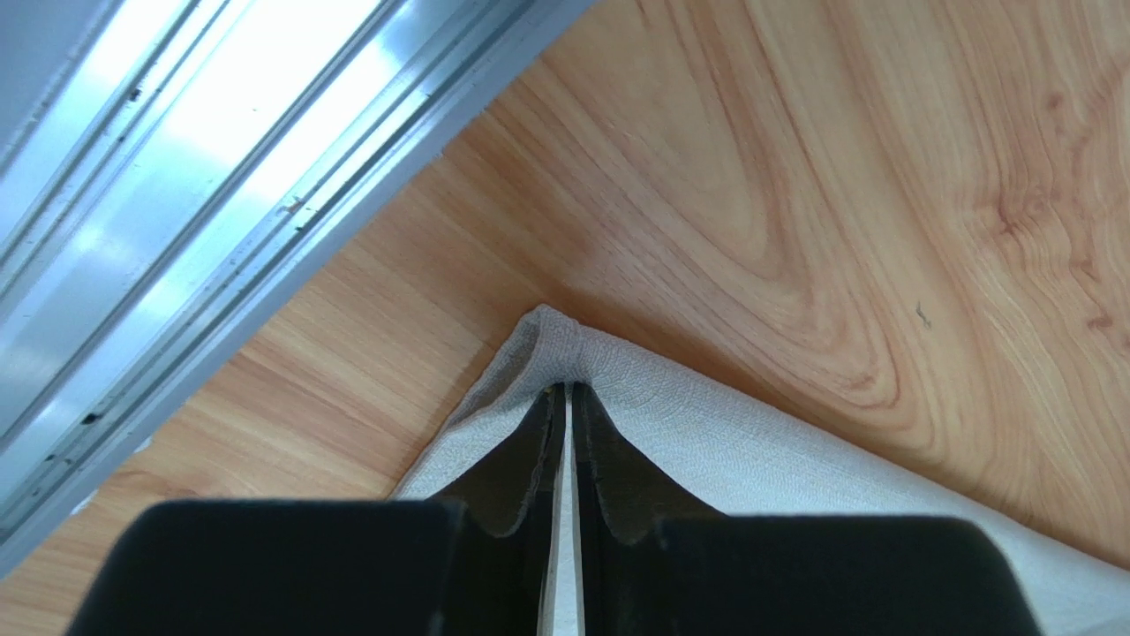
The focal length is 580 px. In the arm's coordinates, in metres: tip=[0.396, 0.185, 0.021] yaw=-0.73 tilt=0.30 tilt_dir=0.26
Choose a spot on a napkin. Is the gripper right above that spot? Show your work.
Napkin: pixel (796, 450)
Spot straight below the gripper: (564, 373)
Offset right in the image ≈ 0.075 m
Offset up in the image ≈ -0.037 m
Image right, in the arm's axes = (cos(yaw), sin(yaw)) = (cos(-0.73), sin(-0.73)) = (0.745, -0.667)
Image up, in the arm's axes = (-sin(yaw), cos(yaw)) = (0.667, 0.745)
Move = offset right × image right + offset up × image up = 0.075 × (0.745, -0.667) + (-0.037) × (0.667, 0.745) = (0.031, -0.078) m
New position = tip + move = (0.396, 0.185) + (0.031, -0.078) = (0.427, 0.107) m
Distance to move = √(0.031² + (-0.078)²) = 0.084 m
Lined up (within 0.02 m)? 0.084 ≥ 0.02, so no
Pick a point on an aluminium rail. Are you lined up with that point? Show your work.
Aluminium rail: pixel (199, 173)
Spot straight below the gripper: (564, 373)
Offset right in the image ≈ -0.071 m
Offset up in the image ≈ 0.061 m
Image right, in the arm's axes = (cos(yaw), sin(yaw)) = (cos(-0.73), sin(-0.73)) = (0.745, -0.667)
Image up, in the arm's axes = (-sin(yaw), cos(yaw)) = (0.667, 0.745)
Move = offset right × image right + offset up × image up = -0.071 × (0.745, -0.667) + 0.061 × (0.667, 0.745) = (-0.012, 0.093) m
New position = tip + move = (0.396, 0.185) + (-0.012, 0.093) = (0.384, 0.278) m
Distance to move = √((-0.012)² + 0.093²) = 0.094 m
Lined up (within 0.02 m)? 0.094 ≥ 0.02, so no
